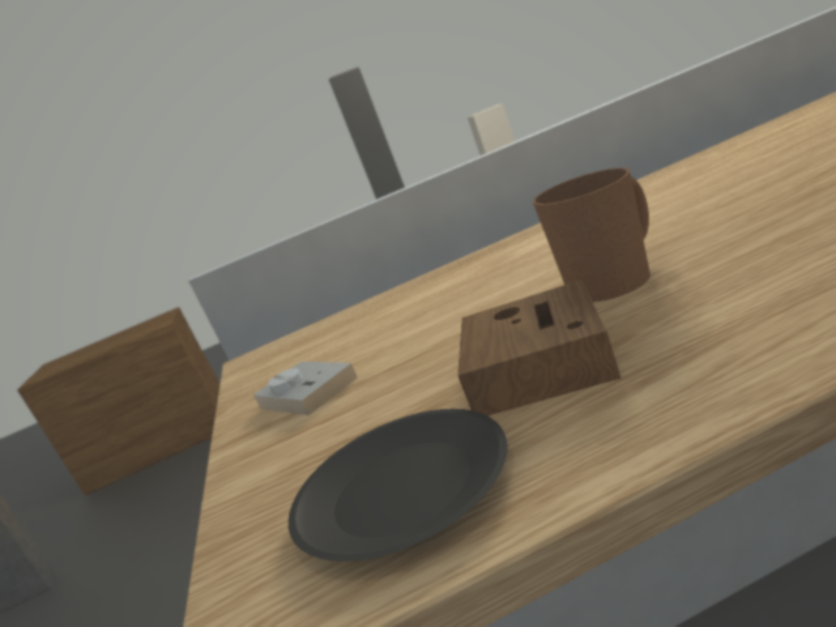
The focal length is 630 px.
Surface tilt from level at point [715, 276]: 0 deg
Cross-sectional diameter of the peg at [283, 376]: 1.2 in
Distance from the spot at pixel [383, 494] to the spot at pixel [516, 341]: 5.6 in
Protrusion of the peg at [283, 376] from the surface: 0.3 in
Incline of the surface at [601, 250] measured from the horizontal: 87 deg
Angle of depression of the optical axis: 18 deg
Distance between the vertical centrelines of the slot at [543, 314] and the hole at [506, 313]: 1.5 in
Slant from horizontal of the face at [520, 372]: 90 deg
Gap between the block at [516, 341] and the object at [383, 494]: 0.2 in
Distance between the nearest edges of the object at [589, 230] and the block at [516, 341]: 1.3 in
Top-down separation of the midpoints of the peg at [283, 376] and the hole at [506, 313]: 9.0 in
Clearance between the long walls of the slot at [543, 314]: 0.4 in
